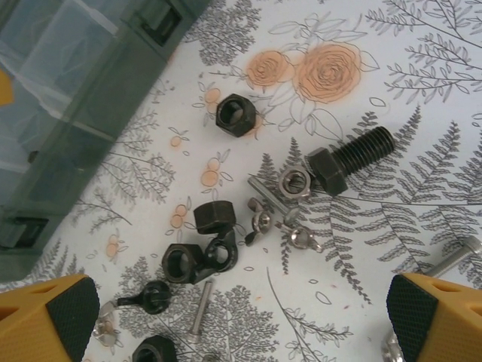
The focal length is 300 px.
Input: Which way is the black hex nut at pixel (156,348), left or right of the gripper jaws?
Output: Left
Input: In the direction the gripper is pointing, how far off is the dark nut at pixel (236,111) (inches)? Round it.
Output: 5in
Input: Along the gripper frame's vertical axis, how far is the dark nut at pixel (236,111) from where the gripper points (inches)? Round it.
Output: 1in up
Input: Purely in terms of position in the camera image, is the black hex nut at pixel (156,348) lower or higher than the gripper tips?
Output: Lower
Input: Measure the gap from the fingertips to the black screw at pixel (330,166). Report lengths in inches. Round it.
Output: 3in
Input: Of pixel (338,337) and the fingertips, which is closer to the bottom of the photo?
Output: Pixel (338,337)
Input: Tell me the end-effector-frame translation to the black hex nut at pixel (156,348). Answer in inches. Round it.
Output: 2in to the left, 4in down, 2in forward
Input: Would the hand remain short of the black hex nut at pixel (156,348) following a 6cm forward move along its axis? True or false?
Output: False
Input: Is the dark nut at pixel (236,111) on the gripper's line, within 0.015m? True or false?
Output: False
